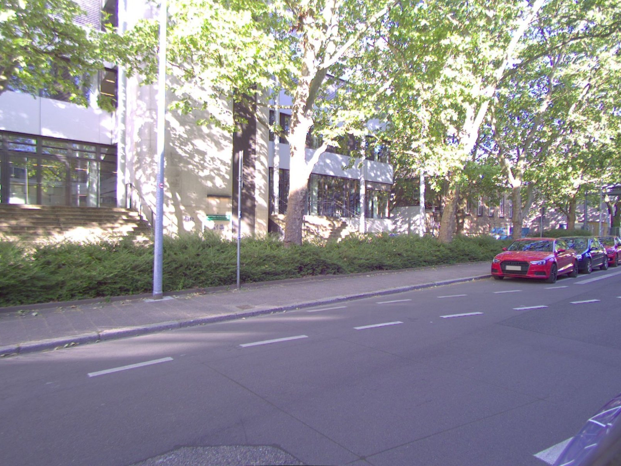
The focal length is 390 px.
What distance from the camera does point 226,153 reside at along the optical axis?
18113mm

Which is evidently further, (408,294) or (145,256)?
(408,294)

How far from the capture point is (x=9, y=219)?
12356 mm

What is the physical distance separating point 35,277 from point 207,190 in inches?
432

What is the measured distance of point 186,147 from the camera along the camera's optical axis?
16.7 metres

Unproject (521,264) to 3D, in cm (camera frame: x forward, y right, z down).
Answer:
(1247, 660, 95)

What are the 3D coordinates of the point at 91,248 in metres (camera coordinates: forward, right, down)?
(8.28, -4.85, 0.33)

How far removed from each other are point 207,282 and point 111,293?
2110 mm

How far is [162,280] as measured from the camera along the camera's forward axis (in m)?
8.11

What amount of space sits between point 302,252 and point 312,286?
1.57 meters

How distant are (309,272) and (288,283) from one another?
3.77 feet

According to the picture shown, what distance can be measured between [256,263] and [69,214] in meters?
8.47

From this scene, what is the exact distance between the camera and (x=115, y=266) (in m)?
7.90

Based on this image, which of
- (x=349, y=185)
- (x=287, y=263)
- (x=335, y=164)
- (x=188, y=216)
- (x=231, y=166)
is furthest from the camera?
(x=349, y=185)

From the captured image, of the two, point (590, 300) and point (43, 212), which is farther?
point (43, 212)

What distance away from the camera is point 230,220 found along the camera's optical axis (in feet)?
60.1

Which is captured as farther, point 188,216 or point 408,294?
point 188,216

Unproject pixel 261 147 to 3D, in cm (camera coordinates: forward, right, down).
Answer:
(1950, -251, -417)

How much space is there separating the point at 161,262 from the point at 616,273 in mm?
16008

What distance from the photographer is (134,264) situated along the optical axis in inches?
317

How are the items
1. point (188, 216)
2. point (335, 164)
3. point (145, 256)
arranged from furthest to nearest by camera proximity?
point (335, 164) → point (188, 216) → point (145, 256)

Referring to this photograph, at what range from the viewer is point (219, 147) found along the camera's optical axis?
703 inches

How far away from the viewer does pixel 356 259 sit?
501 inches
